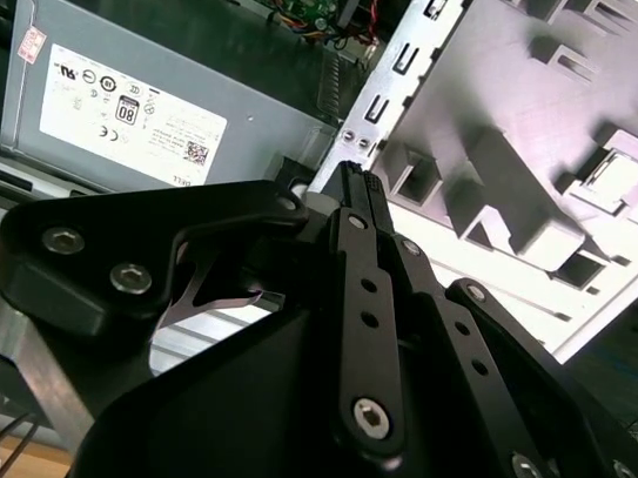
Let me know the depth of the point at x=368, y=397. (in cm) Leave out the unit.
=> 6.8
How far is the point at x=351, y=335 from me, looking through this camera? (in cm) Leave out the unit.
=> 7.8
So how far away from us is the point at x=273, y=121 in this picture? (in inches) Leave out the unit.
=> 8.0
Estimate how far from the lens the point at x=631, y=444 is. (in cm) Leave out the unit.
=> 8.6
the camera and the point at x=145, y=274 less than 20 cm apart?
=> yes
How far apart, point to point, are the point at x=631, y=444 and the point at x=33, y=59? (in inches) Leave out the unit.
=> 9.3
